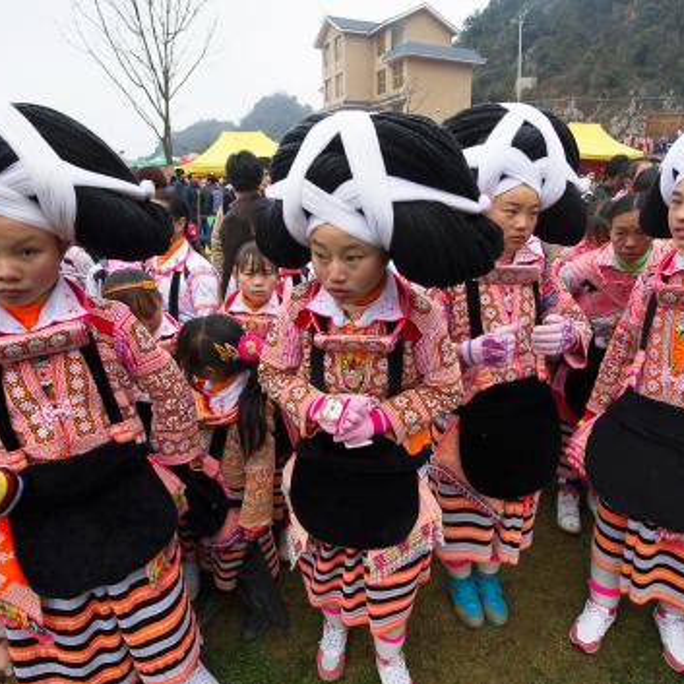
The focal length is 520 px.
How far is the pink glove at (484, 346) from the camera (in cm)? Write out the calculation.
Edge pixels: (459, 354), (517, 330)
Physical size ≈ 22.7 cm
Size in pixels = √((517 - 459)² + (354 - 330)²) = 63 px
Depth = focal length × physical size / size in pixels = 520 × 22.7 / 63 = 187.4 cm
